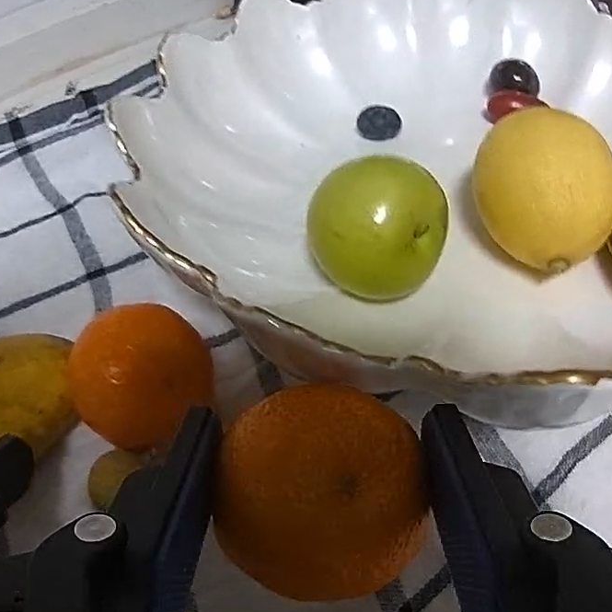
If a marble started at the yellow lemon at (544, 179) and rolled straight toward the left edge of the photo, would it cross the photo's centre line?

yes

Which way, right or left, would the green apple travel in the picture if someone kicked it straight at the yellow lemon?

right

